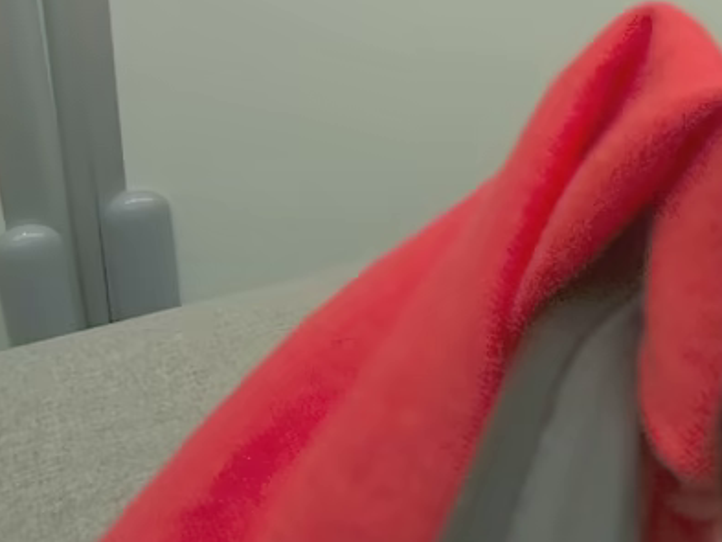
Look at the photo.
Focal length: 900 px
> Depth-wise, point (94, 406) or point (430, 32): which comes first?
Point (94, 406)
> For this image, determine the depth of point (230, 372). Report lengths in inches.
14 inches
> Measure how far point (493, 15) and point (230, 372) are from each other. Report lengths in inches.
17 inches
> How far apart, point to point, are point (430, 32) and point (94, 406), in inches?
17 inches
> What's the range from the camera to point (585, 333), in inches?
3 inches
